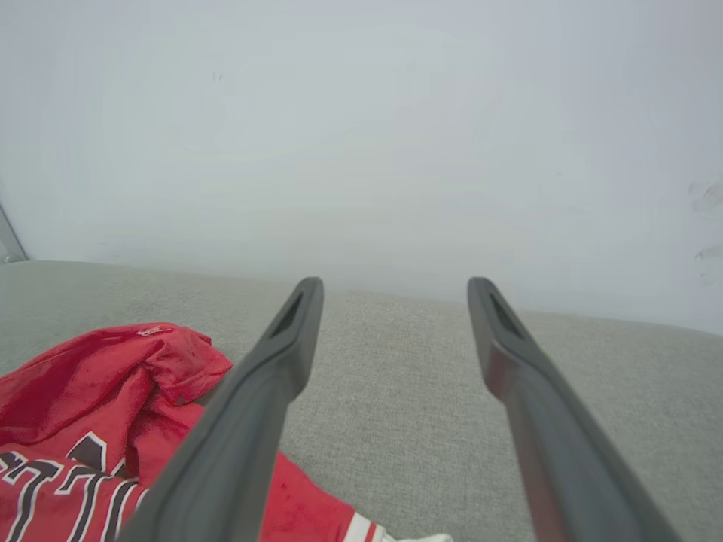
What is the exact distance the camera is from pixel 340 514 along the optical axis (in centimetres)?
21.0

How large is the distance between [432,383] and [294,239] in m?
0.430

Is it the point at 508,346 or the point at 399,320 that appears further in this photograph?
the point at 399,320

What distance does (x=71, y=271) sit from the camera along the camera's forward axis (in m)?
0.561

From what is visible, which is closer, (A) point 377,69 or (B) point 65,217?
(A) point 377,69

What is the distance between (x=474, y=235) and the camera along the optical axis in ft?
1.867

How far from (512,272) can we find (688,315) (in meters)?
0.283

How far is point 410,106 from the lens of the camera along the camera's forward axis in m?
0.511

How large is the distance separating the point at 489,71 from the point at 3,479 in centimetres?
58.9

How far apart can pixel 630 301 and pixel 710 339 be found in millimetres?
192

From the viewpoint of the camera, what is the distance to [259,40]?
529mm

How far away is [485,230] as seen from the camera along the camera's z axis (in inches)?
22.07

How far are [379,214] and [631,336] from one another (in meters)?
0.385

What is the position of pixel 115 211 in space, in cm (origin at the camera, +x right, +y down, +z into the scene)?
(-49.2, -11.9, 76.2)

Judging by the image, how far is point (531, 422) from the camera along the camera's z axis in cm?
6.6

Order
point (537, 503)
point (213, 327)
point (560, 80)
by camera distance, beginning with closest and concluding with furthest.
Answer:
point (537, 503) < point (213, 327) < point (560, 80)

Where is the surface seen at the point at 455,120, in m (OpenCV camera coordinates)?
(0.131, -0.212, 0.502)

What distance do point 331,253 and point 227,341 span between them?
313 millimetres

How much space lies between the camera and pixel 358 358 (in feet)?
1.114

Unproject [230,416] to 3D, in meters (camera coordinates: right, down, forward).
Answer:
(-0.023, 0.026, 0.068)

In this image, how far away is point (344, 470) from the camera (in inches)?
9.64

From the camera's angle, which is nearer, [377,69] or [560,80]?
[560,80]

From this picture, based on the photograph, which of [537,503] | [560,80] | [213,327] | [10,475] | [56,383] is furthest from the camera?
[560,80]
